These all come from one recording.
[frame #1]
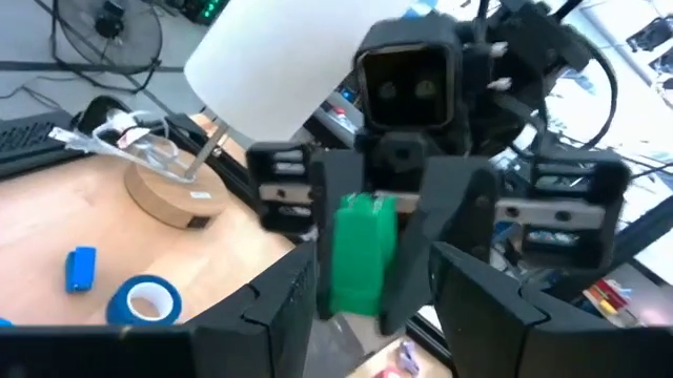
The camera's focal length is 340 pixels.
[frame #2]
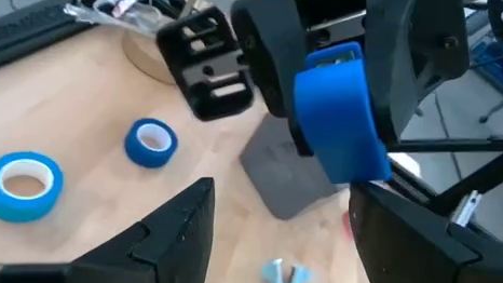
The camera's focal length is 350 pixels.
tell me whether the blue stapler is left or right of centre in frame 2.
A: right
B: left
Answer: A
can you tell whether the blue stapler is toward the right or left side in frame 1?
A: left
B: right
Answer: A
